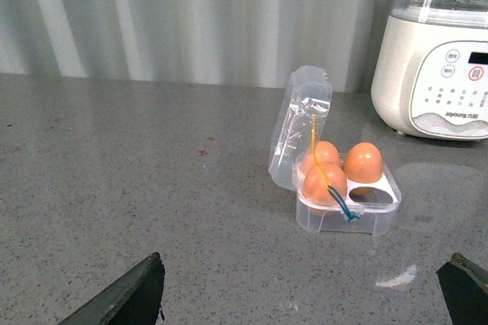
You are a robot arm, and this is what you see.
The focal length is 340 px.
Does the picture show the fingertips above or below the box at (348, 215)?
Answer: below
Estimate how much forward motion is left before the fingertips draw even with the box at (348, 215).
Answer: 17.7 centimetres
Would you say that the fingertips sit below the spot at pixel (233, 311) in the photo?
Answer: no
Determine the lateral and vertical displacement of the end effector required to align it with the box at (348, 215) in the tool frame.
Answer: right 6.1 centimetres; down 10.0 centimetres
